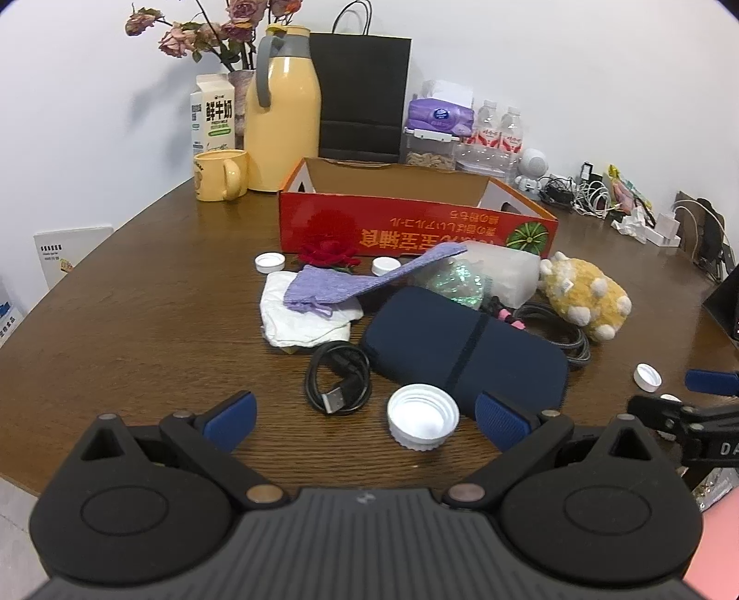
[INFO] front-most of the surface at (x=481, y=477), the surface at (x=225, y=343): the surface at (x=481, y=477)
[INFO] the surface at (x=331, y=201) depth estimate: 33.9 centimeters
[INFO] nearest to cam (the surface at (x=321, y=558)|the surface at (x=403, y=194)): the surface at (x=321, y=558)
